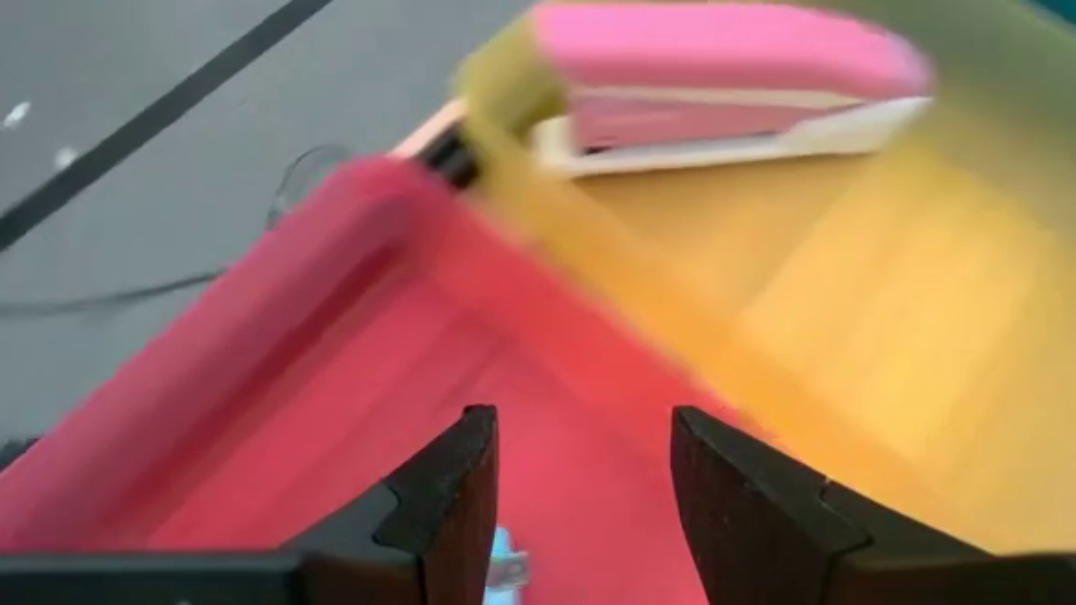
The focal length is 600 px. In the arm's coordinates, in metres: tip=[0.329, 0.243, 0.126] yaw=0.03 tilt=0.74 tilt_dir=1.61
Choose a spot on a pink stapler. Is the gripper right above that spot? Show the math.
Pink stapler: pixel (708, 84)
Going straight down, the gripper lands at: (565, 513)
Error right in the image ≈ 0.055 m
Error up in the image ≈ 0.149 m
Image right, in the arm's axes = (cos(yaw), sin(yaw)) = (cos(0.03), sin(0.03)) = (1.000, 0.030)
Image up, in the arm's axes = (-sin(yaw), cos(yaw)) = (-0.030, 1.000)
Move = error right × image right + error up × image up = 0.055 × (1.000, 0.030) + 0.149 × (-0.030, 1.000) = (0.051, 0.151) m
New position = tip + move = (0.329, 0.243) + (0.051, 0.151) = (0.380, 0.394) m
Length of the move = √(0.051² + 0.151²) = 0.159 m
Lined up (within 0.02 m)? 0.159 ≥ 0.02, so no
